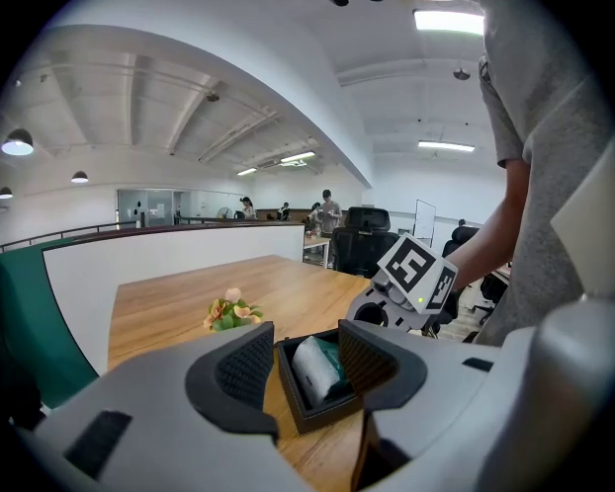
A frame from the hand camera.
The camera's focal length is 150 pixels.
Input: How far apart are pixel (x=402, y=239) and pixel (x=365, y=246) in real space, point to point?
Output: 0.96 m
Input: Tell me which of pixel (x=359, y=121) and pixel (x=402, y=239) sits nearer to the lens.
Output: pixel (x=402, y=239)
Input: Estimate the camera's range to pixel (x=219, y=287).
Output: 0.56 m
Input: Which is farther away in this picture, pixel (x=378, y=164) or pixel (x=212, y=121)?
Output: pixel (x=378, y=164)
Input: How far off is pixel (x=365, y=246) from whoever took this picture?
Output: 1.09 m
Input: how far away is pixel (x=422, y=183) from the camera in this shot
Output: 3.38 m
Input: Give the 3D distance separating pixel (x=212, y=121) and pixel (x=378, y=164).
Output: 4.71 m
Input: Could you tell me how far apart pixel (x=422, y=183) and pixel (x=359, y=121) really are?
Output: 2.41 m
